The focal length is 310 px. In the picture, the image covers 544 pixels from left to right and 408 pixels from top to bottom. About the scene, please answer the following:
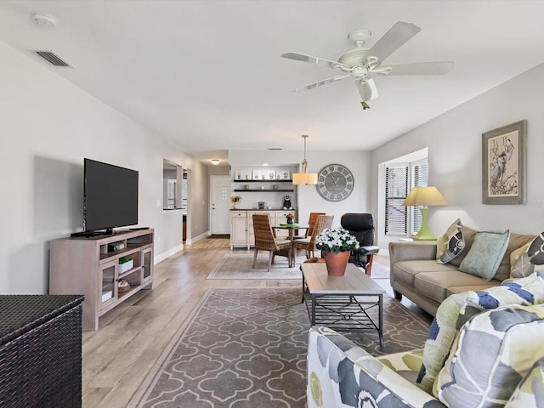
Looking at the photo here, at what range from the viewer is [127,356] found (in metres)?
2.23

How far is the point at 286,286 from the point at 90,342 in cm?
235

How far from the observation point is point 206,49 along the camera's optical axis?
2.47 m

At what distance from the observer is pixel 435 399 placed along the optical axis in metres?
0.74

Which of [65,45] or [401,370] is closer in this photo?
[401,370]

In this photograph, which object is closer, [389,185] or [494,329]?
[494,329]

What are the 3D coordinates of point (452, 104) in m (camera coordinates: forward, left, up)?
(3.85, -2.27, 1.25)

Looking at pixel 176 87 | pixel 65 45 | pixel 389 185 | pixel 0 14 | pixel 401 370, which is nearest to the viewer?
pixel 401 370

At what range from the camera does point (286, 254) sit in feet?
17.2

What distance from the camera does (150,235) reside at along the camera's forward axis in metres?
3.90

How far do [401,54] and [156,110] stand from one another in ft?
9.97

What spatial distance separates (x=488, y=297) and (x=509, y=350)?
221 mm

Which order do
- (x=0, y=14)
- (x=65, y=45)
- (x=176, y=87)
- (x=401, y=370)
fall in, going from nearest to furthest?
(x=401, y=370), (x=0, y=14), (x=65, y=45), (x=176, y=87)

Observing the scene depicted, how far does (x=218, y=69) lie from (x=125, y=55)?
78 centimetres

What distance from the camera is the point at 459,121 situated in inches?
154

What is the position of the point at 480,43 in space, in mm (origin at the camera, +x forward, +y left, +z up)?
(2371, -1615, 1240)

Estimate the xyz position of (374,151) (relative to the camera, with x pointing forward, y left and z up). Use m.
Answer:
(6.99, -2.34, 1.19)

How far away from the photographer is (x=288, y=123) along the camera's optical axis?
4816mm

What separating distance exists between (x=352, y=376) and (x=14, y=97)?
315cm

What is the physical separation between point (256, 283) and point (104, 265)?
202 cm

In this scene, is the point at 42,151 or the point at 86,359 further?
the point at 42,151

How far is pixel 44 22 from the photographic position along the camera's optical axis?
2082mm

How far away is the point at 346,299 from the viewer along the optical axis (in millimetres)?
3533
